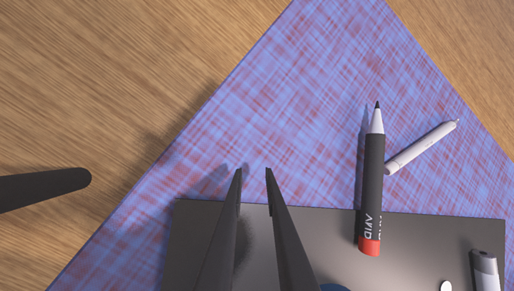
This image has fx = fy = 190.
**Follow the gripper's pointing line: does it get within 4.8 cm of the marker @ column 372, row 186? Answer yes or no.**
No

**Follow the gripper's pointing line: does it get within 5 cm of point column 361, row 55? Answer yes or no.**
No

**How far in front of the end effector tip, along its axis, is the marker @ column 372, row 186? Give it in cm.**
The forward offset of the marker @ column 372, row 186 from the gripper's fingertips along the gripper's pointing direction is 3.0 cm.

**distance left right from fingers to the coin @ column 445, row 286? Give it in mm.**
With respect to the gripper tips, the lateral displacement of the coin @ column 445, row 286 is 211 mm to the right.

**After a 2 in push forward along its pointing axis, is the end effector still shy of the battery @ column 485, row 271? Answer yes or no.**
No

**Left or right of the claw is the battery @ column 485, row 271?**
The side of the gripper that the battery @ column 485, row 271 is on is the right.

